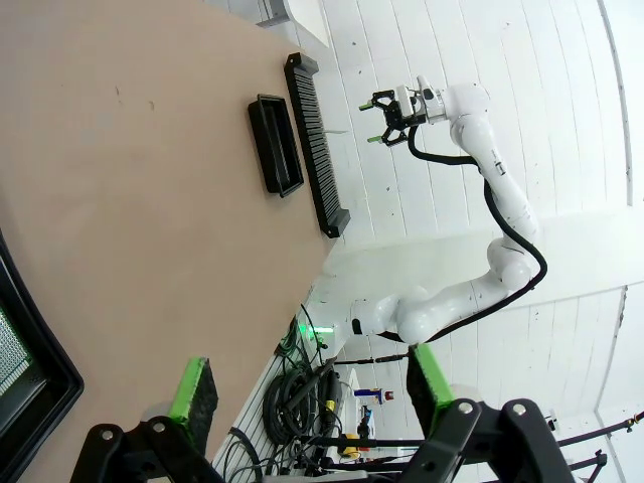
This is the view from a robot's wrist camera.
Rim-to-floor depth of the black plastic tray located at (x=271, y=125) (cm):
2.1
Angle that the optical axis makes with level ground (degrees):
16
